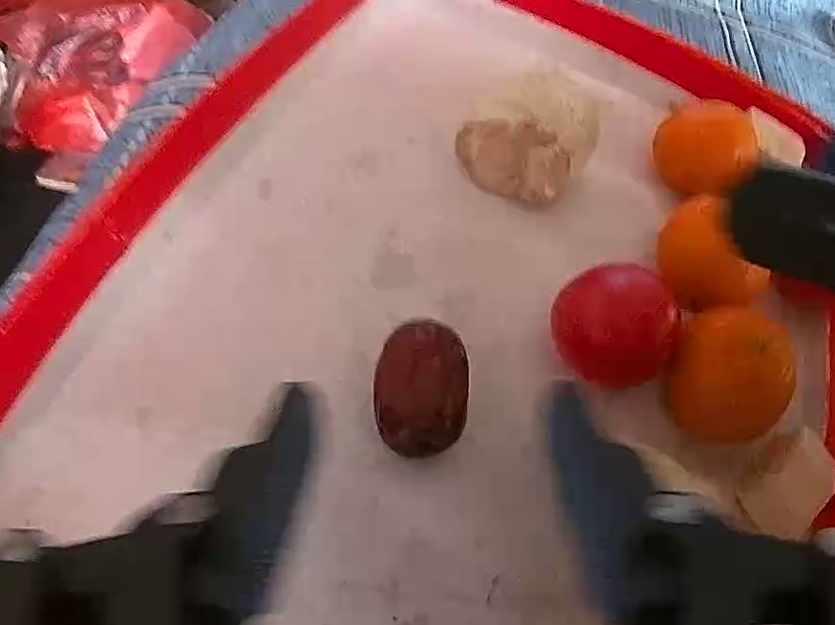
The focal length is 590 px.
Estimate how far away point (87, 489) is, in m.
0.110
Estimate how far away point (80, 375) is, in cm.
12.4
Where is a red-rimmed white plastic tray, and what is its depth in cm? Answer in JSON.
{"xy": [154, 163], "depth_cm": 13.5}
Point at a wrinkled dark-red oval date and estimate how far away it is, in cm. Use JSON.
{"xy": [421, 387], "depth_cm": 12.2}
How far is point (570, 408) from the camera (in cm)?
10.3
